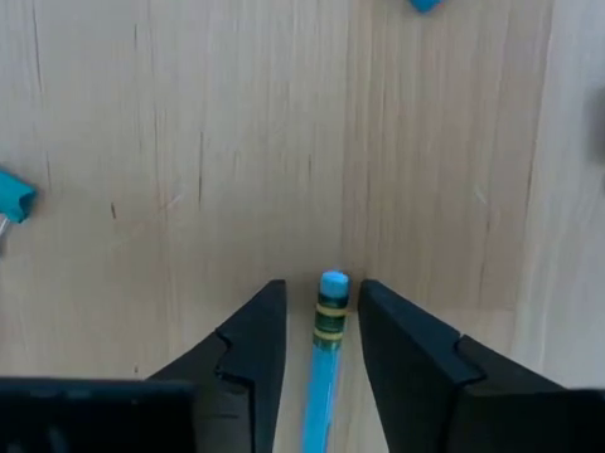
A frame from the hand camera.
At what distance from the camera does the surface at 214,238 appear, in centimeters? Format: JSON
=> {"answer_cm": 10.1}
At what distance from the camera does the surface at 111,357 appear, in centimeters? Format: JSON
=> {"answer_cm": 10.6}
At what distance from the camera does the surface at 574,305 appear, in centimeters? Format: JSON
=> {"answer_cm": 10.7}
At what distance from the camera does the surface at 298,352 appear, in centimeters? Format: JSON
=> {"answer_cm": 10.7}
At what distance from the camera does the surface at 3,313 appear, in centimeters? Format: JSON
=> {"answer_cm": 10.3}
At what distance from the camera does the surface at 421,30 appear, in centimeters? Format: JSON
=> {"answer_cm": 9.3}
